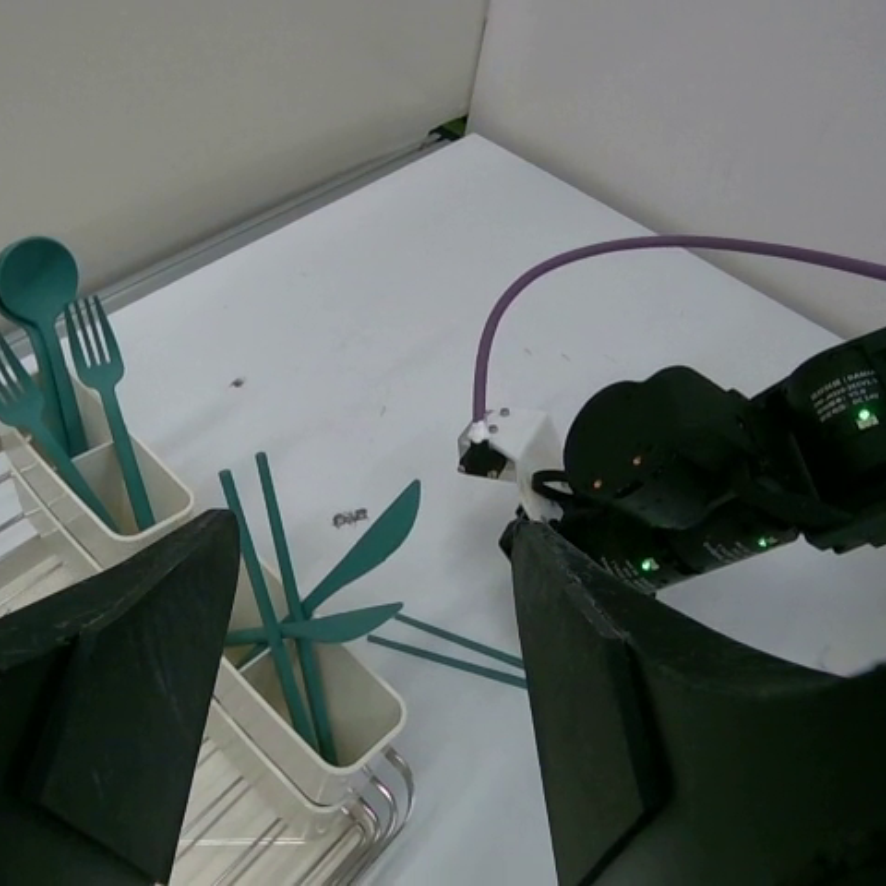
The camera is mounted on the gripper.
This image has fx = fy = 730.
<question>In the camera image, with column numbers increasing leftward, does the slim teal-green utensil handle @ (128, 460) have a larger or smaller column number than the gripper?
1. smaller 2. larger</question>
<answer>2</answer>
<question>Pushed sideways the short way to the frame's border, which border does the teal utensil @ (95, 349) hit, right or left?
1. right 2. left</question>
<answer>2</answer>
